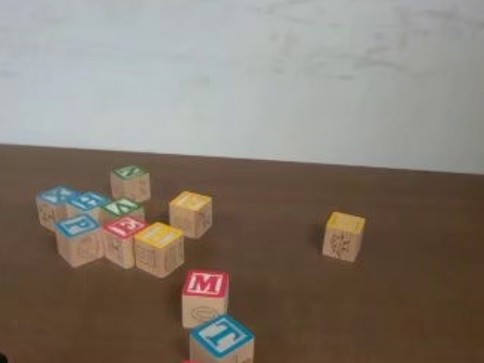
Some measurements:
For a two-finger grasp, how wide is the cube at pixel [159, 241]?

3.9 cm

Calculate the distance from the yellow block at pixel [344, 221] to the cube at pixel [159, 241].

16.6 cm

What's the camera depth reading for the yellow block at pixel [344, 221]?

44.2 cm

